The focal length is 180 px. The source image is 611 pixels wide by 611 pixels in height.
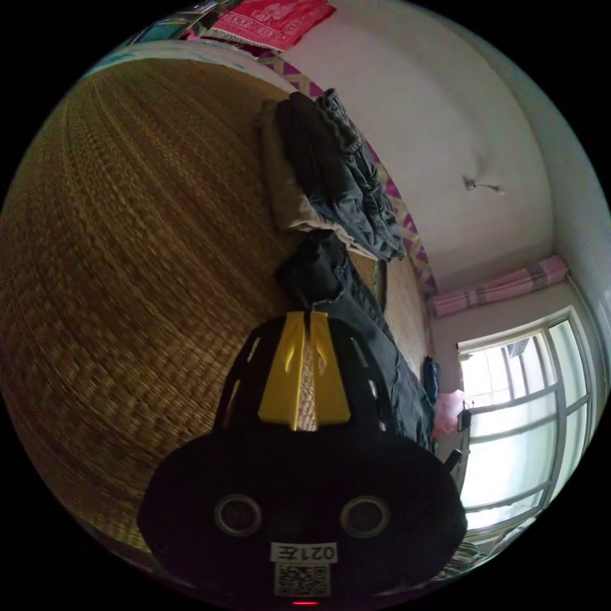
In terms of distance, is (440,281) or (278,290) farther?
(440,281)

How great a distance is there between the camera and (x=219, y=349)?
128 millimetres

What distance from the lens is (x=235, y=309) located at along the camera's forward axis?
0.146 m

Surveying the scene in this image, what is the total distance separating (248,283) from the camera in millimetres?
163

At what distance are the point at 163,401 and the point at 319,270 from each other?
190mm

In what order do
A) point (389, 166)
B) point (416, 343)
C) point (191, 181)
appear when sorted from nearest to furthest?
1. point (191, 181)
2. point (416, 343)
3. point (389, 166)

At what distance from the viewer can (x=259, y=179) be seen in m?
0.204

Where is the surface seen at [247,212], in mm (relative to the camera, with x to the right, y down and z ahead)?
(-67, -110, 178)

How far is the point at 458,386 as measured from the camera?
4.280ft

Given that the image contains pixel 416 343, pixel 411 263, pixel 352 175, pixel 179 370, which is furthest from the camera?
pixel 411 263

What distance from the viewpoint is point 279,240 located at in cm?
20.7

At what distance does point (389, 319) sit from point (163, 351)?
533 millimetres

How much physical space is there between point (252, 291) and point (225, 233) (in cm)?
6.2

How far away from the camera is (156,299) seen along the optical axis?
0.099m

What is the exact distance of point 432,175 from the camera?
3.738ft

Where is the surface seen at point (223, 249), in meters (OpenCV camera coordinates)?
(-0.076, -0.056, 0.149)

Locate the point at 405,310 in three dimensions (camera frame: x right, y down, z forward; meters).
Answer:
(0.459, 0.000, 0.769)

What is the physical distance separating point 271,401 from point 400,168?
197.6 cm

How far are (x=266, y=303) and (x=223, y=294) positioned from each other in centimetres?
4.4

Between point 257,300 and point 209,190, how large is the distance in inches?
5.02

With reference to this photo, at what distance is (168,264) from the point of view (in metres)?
0.110

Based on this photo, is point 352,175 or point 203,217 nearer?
point 203,217

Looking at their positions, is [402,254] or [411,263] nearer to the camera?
[402,254]
